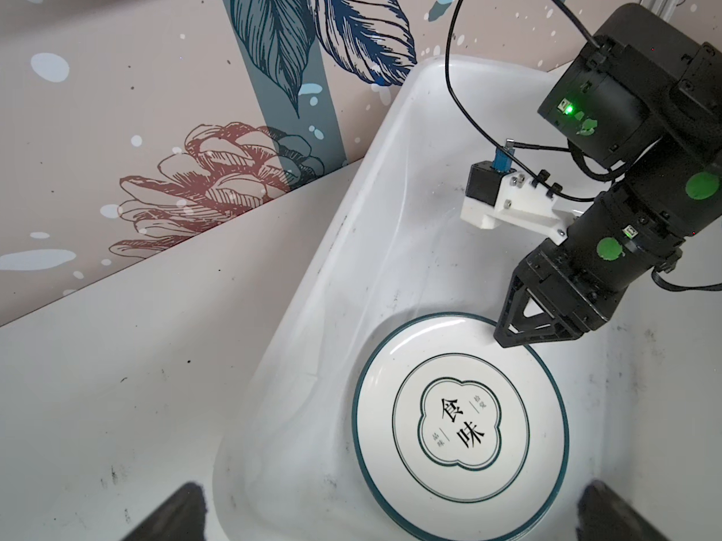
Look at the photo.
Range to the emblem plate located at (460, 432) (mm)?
329
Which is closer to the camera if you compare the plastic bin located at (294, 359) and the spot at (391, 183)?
plastic bin located at (294, 359)
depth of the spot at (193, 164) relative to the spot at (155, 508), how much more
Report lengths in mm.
113
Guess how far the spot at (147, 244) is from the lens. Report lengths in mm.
492
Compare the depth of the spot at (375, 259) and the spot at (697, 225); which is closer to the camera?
spot at (697, 225)
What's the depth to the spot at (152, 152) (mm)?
427
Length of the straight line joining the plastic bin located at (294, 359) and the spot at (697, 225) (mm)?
262
